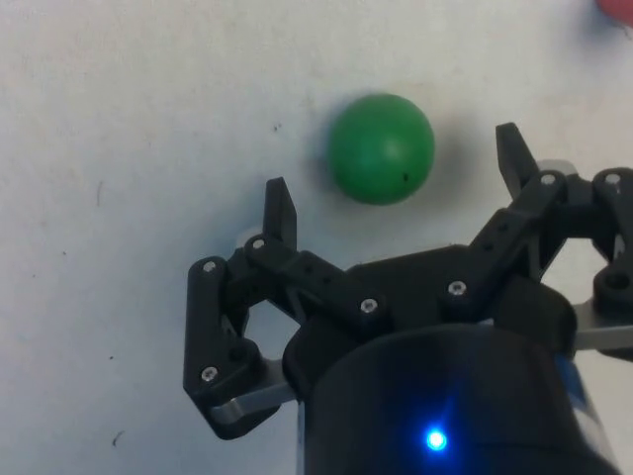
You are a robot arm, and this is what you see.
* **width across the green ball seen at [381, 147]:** 40 millimeters
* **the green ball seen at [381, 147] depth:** 222 millimeters
